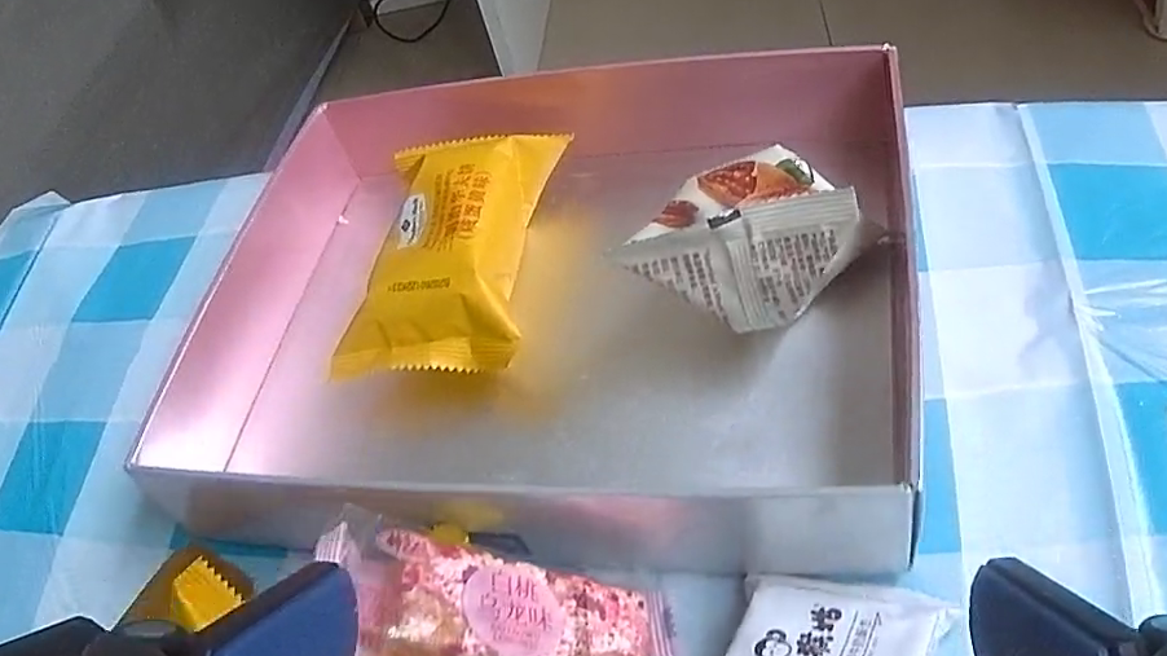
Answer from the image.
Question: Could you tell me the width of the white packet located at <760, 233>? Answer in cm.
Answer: about 5.6 centimeters

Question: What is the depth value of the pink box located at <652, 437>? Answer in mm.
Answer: about 311 millimeters

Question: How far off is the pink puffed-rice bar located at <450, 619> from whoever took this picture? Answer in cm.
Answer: about 22.3 centimeters

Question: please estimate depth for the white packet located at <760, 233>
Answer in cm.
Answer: about 29.2 centimeters

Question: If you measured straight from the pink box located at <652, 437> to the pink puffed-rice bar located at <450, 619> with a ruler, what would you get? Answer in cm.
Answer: about 10.7 centimeters

